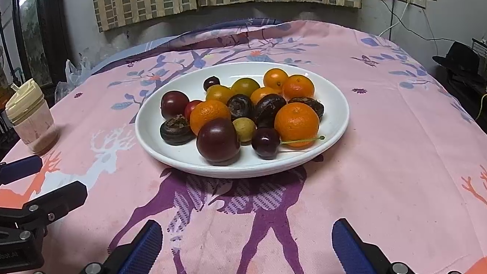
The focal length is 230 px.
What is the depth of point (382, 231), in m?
0.15
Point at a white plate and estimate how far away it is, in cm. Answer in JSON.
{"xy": [335, 114], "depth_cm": 25.0}
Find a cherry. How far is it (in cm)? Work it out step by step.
Position in the image: (266, 142)
Edges: (251, 143), (280, 143)
Apparent size = 280 - 251 = 29 px
Actual size ≈ 2.7 cm
Distance = focal length · actual size / apparent size = 230 · 2.7 / 29 = 21.4 cm
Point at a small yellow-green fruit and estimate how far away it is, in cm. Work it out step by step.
Position in the image: (245, 129)
Edges: (241, 117), (250, 141)
Apparent size = √((250 - 241)² + (141 - 117)²) = 26 px
Actual size ≈ 2.5 cm
Distance = focal length · actual size / apparent size = 230 · 2.5 / 26 = 22.1 cm
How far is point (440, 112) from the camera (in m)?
0.26
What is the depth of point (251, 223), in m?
0.18
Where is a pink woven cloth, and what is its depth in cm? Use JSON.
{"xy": [394, 166], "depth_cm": 20.3}
